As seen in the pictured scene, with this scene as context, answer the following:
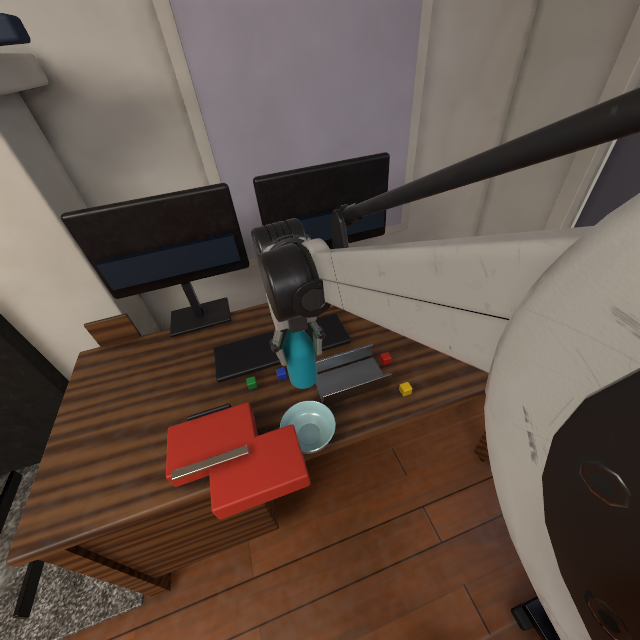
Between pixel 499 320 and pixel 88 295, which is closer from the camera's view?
pixel 499 320

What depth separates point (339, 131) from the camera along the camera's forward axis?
136.0 cm

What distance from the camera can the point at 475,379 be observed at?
96.3 cm

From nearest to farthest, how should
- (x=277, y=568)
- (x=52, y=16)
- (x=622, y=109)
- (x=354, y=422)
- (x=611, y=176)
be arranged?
(x=622, y=109), (x=354, y=422), (x=52, y=16), (x=277, y=568), (x=611, y=176)

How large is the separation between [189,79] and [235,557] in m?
1.85

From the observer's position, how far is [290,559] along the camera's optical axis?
1.27m

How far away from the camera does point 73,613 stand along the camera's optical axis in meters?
1.19

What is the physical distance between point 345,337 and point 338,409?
279mm

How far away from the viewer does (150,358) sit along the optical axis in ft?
3.76

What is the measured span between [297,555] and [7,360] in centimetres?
138.7

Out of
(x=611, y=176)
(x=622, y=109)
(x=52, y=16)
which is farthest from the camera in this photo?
(x=611, y=176)

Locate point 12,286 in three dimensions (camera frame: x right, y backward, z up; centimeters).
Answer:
(-111.5, -112.8, 12.1)

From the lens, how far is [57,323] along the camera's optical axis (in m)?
1.26

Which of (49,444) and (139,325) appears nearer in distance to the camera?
(49,444)

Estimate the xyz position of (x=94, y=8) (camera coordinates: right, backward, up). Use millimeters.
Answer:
(-702, -969, 970)

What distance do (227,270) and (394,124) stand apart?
3.316 feet

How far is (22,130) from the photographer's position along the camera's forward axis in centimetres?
98.3

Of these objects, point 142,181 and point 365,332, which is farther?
point 142,181

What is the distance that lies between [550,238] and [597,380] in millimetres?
83

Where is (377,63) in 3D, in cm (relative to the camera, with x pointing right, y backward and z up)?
(23.1, -124.8, 102.9)

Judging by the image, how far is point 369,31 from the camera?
117.6 centimetres

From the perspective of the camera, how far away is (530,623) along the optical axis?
3.449 ft

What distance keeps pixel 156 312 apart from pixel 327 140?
4.025 ft
